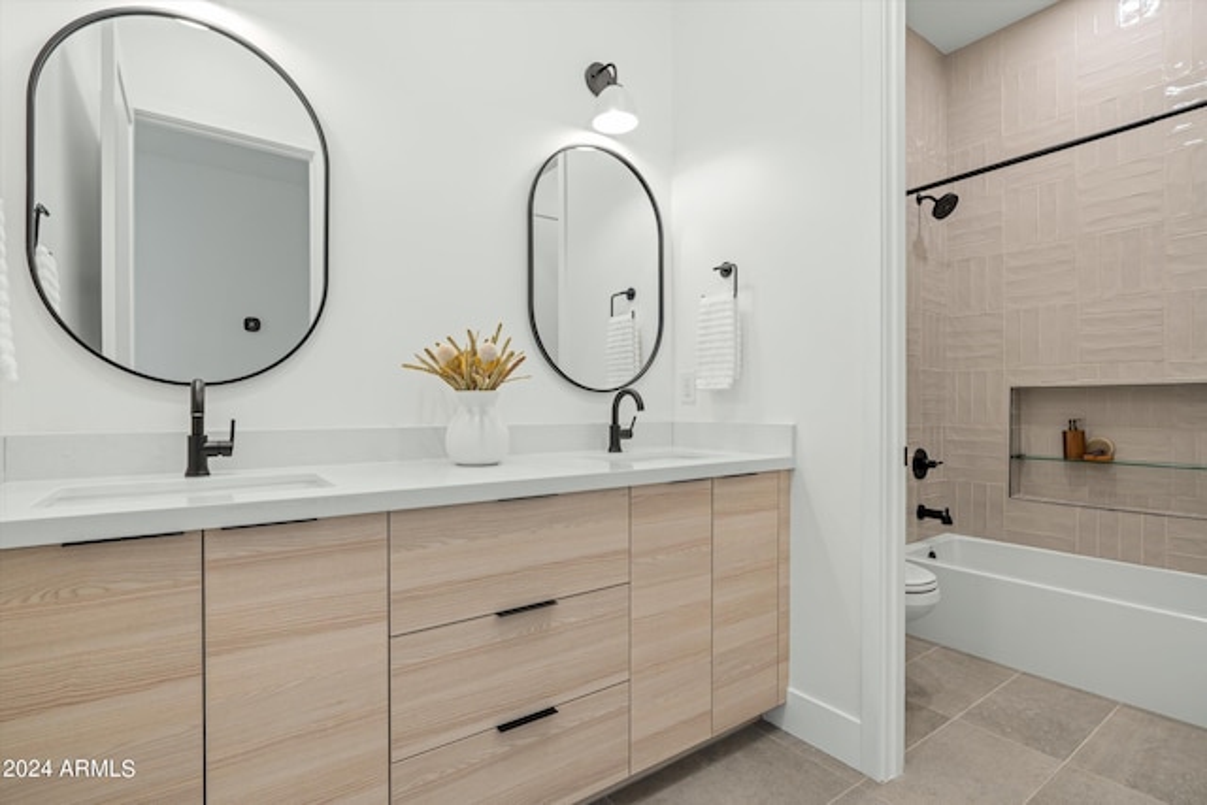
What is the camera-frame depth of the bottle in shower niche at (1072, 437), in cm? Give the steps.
Edge pixels: (1073, 418), (1075, 461)
True size across the view ≈ 19.6 cm
Size in pixels = √((1075 − 1073)² + (461 − 418)²) = 43 px
Focal length ≈ 590 px
Depth = focal length × true size / size in pixels = 590 × 19.6 / 43 = 268.9 cm
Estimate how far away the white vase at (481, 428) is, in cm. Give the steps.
Edge pixels: (476, 390), (476, 466)
True size across the view ≈ 20.9 cm
Size in pixels = 466 − 390 = 76 px
Depth = focal length × true size / size in pixels = 590 × 20.9 / 76 = 162.2 cm
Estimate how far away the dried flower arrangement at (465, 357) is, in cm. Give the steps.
Edge pixels: (407, 370), (518, 349)
True size across the view ≈ 31.9 cm
Size in pixels = √((518 − 407)² + (370 − 349)²) = 113 px
Depth = focal length × true size / size in pixels = 590 × 31.9 / 113 = 166.6 cm
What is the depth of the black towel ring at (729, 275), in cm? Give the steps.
Edge pixels: (715, 266), (737, 298)
True size across the view ≈ 13.6 cm
Size in pixels = √((737 − 715)² + (298 − 266)²) = 39 px
Depth = focal length × true size / size in pixels = 590 × 13.6 / 39 = 205.7 cm
